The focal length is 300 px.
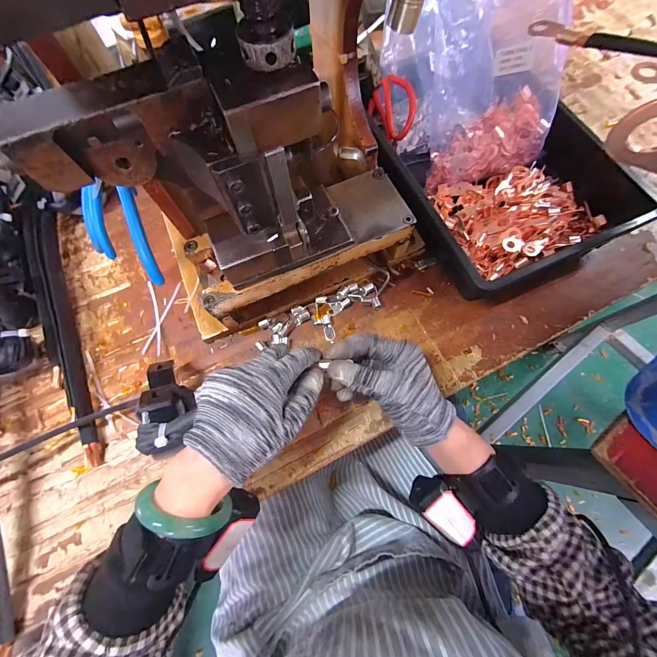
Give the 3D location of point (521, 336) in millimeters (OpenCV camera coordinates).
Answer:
(232, 10, 361)

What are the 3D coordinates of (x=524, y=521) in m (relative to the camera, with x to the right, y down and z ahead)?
(0.165, 0.162, 0.253)

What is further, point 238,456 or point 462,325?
point 462,325

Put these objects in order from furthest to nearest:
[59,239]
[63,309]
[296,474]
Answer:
[59,239]
[63,309]
[296,474]

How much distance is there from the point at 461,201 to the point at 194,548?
47.7 cm

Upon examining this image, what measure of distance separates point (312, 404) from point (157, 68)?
23.8cm

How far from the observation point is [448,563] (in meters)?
0.360

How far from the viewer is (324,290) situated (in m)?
0.379

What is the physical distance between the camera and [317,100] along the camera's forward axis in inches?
6.56

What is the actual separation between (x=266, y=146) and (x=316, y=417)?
10.47 inches

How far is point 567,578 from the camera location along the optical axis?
0.233m

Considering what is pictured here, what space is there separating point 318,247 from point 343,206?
64mm

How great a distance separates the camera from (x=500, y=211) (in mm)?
386

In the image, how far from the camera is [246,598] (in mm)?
365

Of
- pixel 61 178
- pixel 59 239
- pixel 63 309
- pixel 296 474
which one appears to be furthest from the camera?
pixel 59 239

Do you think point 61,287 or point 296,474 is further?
point 61,287

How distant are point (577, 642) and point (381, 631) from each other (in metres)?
0.152

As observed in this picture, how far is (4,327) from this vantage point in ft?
1.052

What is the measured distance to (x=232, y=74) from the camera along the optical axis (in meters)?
0.160

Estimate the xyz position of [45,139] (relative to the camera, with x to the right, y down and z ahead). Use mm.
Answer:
(-150, -100, 158)

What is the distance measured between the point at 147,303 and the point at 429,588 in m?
0.485

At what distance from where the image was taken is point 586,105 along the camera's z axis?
18.75 inches
